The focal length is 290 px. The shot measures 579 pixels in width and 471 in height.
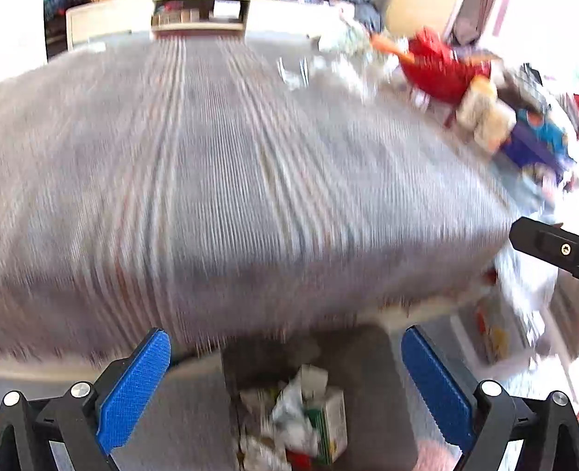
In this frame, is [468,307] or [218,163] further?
[468,307]

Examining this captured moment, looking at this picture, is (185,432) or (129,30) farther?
(129,30)

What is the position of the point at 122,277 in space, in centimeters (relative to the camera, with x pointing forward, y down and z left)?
(13.8, 2.2, 9.3)

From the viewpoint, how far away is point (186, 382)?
0.415 meters

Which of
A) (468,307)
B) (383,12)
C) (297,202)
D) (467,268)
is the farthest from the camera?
(383,12)

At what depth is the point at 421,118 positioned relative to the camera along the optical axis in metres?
0.366

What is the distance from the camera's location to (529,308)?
14.09 inches

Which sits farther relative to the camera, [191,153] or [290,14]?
[290,14]

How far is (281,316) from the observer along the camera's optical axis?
24.6 cm

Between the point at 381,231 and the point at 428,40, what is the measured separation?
1.762 feet

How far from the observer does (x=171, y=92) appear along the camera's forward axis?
0.270 meters

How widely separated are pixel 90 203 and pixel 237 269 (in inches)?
4.30

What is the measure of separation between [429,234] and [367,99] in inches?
9.59

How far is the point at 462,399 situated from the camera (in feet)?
0.193

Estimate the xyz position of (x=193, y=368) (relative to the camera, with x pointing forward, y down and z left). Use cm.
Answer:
(41.1, 21.5, 15.6)

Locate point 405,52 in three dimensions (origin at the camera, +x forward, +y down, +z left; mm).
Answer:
(447, -364, -228)

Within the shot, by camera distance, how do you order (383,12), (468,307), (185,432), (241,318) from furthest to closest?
(383,12)
(468,307)
(185,432)
(241,318)

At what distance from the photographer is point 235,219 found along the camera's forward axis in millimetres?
170

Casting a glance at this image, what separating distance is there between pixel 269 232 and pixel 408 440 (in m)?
0.272

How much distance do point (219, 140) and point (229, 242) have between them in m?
0.105

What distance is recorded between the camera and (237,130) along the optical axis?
0.234 m

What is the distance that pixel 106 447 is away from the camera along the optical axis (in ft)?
0.155

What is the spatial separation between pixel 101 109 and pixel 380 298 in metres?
0.357
